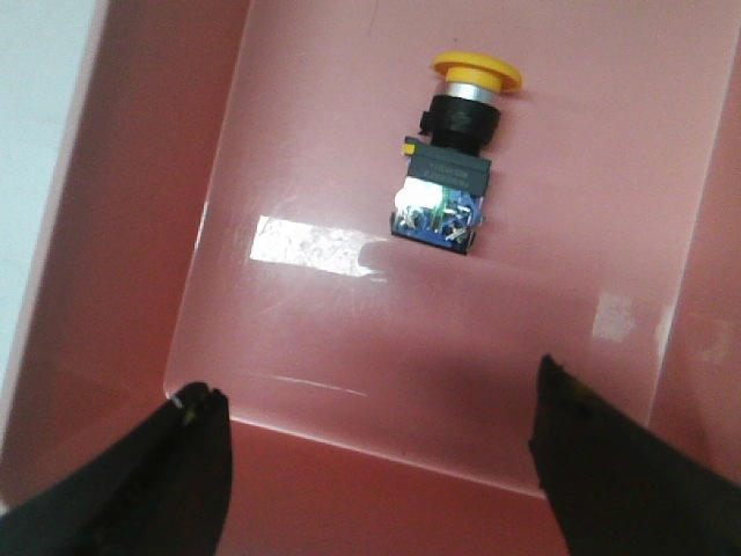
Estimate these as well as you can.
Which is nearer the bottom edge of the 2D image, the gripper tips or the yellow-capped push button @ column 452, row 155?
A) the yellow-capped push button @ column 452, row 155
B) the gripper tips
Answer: B
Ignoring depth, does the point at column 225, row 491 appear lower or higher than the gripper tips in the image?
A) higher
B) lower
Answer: B
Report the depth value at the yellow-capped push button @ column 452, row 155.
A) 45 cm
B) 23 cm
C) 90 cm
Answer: B
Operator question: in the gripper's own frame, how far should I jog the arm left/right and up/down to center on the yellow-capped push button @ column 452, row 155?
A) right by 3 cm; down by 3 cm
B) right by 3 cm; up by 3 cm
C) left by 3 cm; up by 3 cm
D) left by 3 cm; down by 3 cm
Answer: B
